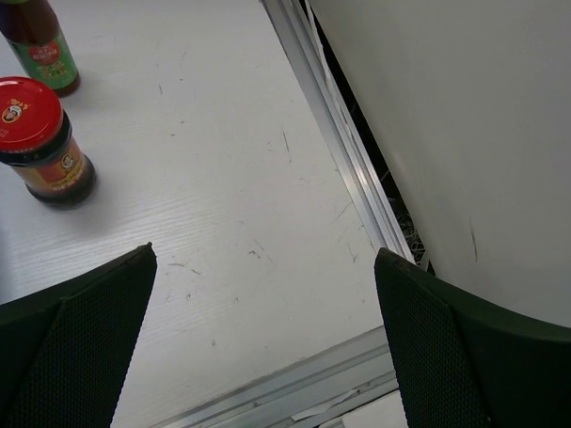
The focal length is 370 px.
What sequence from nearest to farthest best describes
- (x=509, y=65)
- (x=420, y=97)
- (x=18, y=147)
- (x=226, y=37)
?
(x=18, y=147) → (x=509, y=65) → (x=420, y=97) → (x=226, y=37)

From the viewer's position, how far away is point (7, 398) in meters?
0.07

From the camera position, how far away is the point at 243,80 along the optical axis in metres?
0.50

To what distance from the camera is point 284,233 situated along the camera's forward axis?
441mm

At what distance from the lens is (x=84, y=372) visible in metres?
0.10

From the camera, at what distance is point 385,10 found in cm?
47.9

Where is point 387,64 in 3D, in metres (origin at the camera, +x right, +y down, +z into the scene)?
(0.138, -0.203, 0.500)

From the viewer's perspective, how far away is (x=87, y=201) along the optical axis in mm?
398

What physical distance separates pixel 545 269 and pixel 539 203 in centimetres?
6.6

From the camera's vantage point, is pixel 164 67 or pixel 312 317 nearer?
pixel 312 317

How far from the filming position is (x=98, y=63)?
18.06 inches

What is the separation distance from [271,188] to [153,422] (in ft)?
0.91

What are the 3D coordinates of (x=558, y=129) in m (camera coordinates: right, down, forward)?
(0.235, -0.073, 0.318)

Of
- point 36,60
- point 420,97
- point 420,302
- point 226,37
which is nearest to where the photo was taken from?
point 420,302

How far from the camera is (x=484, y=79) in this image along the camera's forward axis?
37.1cm

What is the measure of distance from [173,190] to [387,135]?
31.3 centimetres

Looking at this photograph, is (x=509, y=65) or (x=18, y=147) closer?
(x=18, y=147)

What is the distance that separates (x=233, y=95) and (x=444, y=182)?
11.51 inches

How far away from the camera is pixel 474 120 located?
39.4cm

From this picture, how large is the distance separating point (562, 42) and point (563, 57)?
1.2 cm

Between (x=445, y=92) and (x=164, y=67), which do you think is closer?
(x=445, y=92)

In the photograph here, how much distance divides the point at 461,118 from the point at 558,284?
19.4cm

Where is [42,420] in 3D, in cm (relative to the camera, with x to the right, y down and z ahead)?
(-5.4, 4.6, 8.0)
